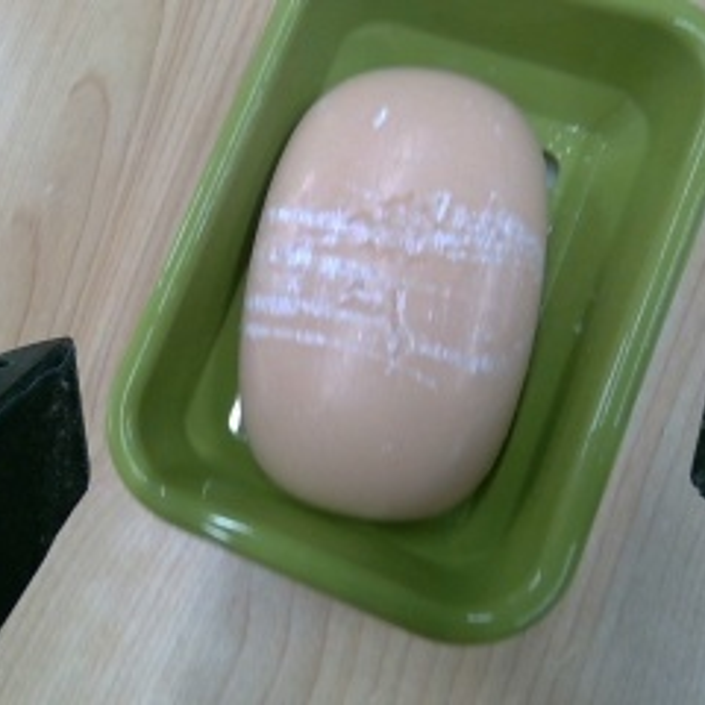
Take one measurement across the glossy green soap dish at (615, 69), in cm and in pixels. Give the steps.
Physical span: about 9.2 cm
Opposite edges: (198, 192), (649, 352)
Apparent span = sqrt((649 - 198)^2 + (352 - 192)^2) = 479 px
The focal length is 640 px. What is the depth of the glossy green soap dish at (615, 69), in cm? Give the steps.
Depth = focal length * physical span / apparent span = 640 * 9.2 / 479 = 12.3 cm
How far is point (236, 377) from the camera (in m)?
0.149
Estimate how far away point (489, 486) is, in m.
0.138
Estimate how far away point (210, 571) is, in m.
0.154
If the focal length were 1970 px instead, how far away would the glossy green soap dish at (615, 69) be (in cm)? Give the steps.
Depth = focal length * physical span / apparent span = 1970 * 9.2 / 479 = 37.8 cm
